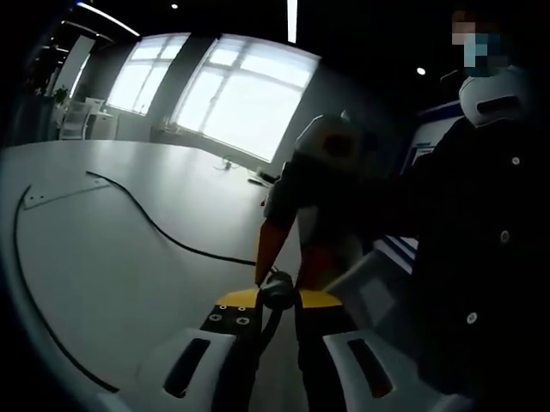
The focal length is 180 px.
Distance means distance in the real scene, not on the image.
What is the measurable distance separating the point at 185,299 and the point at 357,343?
0.24 meters

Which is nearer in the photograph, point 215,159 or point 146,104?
point 215,159

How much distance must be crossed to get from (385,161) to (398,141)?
0.39 metres

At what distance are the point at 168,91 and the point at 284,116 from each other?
2.03 m

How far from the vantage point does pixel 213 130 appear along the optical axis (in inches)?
91.13

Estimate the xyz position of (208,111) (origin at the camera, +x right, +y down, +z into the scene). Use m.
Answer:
(-1.015, -1.408, 2.258)

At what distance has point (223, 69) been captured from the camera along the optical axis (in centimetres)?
208.9

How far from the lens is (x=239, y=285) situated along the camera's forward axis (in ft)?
0.97

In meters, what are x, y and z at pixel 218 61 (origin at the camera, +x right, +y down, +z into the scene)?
(-0.927, -2.291, 2.057)

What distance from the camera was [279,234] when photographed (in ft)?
0.48

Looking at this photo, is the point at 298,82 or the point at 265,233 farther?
the point at 298,82

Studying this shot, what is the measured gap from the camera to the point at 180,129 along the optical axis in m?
2.27

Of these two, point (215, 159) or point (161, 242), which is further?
point (215, 159)

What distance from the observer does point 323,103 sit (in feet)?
6.77

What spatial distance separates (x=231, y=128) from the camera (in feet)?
7.50

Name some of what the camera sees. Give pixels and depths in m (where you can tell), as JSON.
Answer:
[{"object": "gland", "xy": [277, 291], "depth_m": 0.107}, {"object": "short black cable", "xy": [265, 337]}]

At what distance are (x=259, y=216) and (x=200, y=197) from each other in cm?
23.1

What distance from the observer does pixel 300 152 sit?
18.0cm
